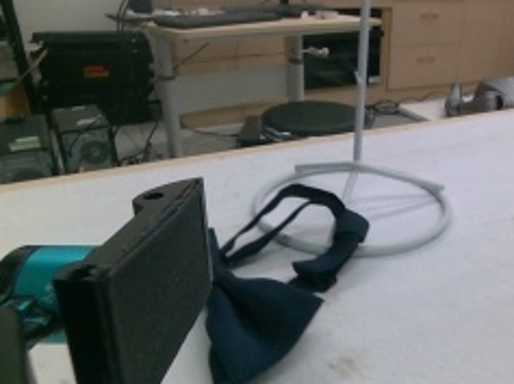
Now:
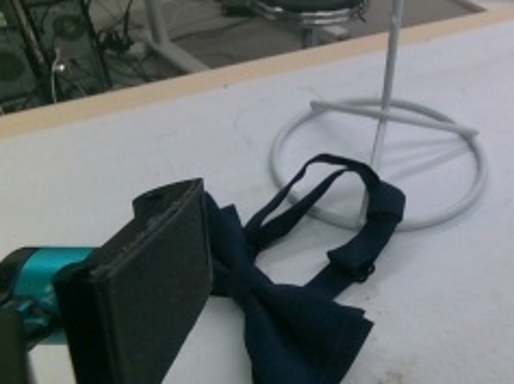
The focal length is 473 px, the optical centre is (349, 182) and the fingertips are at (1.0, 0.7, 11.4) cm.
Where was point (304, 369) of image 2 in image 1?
[257, 343]
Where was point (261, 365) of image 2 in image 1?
[218, 342]
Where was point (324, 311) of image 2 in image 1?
[278, 290]
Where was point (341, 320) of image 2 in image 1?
[294, 297]
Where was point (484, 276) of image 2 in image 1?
[441, 289]
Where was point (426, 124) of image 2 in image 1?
[394, 177]
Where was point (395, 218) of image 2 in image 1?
[358, 237]
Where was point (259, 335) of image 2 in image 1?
[219, 317]
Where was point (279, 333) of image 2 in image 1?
[238, 314]
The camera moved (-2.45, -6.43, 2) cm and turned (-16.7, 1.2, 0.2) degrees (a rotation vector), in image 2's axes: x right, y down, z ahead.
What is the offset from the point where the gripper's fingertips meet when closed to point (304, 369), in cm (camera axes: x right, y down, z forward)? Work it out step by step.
In image 1: (257, 343)
Lens distortion: small
With the camera's turn undone = (257, 343) rotated by (16.7, -1.2, -0.2) degrees = (252, 200)
Disparity in y = 200 − 369 = -169 px
Pixels from centre = 200 − 182 = 18 px
Depth = (focal length × move down − pixels from centre × move ahead) ÷ disparity = (473 × (-6.43) − 18 × 2) ÷ (-169) = (-3041.39 − 36) ÷ (-169) = -3077.39 ÷ (-169) = 18.2 cm
Right of the camera = (x − centre x) × depth ÷ focal length = (304 − 349) × 18.2 ÷ 473 = -1.7 cm
Down from the camera = (y − centre y) × depth ÷ focal length = (369 − 182) × 18.2 ÷ 473 = 7.2 cm
Offset = (right, down, depth) − fingertips = (-1.7, 7.2, 18.2) − (1.0, 0.7, 11.4) = (-2.7, 6.5, 6.8) cm
Is that point where the fingertips would close? no
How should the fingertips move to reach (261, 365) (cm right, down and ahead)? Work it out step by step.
In image 1: (218, 342)
Lens distortion: small
With the camera's turn undone = (218, 342) rotated by (16.7, -1.2, -0.2) degrees = (215, 199)
Disparity in y = 199 − 365 = -166 px
Pixels from centre = 199 − 182 = 17 px
Depth = (focal length × move down − pixels from centre × move ahead) ÷ disparity = (473 × (-6.43) − 17 × 2) ÷ (-166) = (-3041.39 − 34) ÷ (-166) = -3075.39 ÷ (-166) = 18.5 cm
Right of the camera = (x − centre x) × depth ÷ focal length = (261 − 349) × 18.5 ÷ 473 = -3.4 cm
Down from the camera = (y − centre y) × depth ÷ focal length = (365 − 182) × 18.5 ÷ 473 = 7.2 cm
Offset = (right, down, depth) − fingertips = (-3.4, 7.2, 18.5) − (1.0, 0.7, 11.4) = (-4.4, 6.5, 7.1) cm
Is that point where the fingertips would close? no
